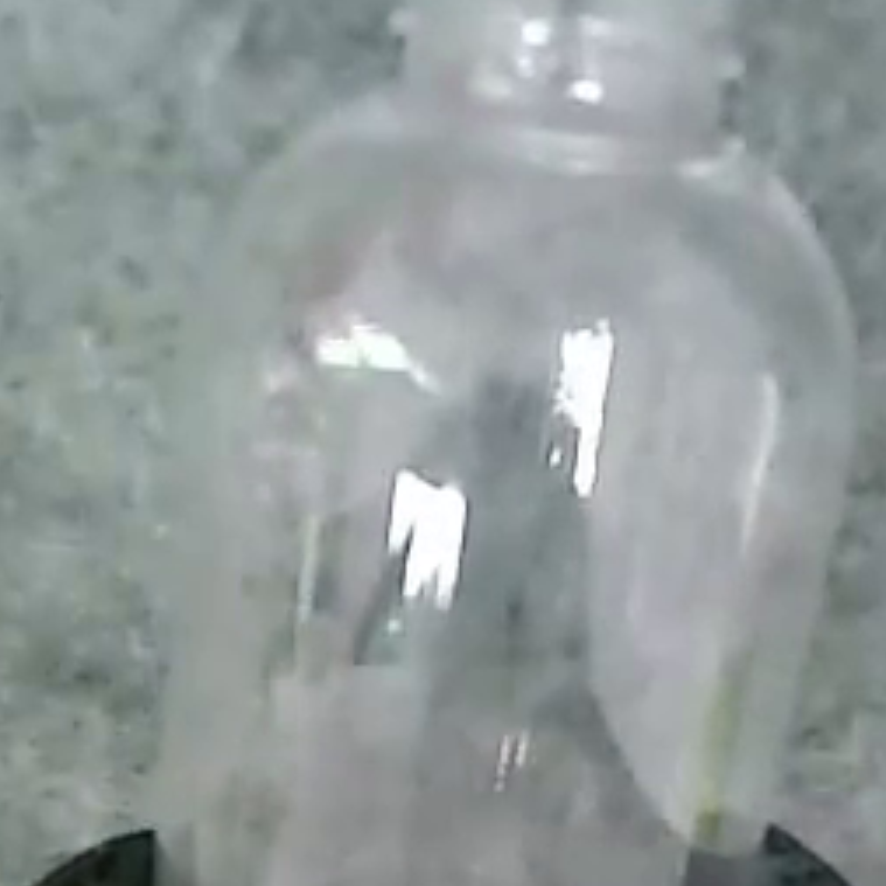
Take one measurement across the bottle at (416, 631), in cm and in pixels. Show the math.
True size ~ 5.0 cm
Endpoints: (176, 615), (802, 659)
Size in pixels = sqrt((802 - 176)**2 + (659 - 615)**2) = 628 px
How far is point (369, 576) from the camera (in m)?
0.115
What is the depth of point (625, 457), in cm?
11.3
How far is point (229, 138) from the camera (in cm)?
11.2
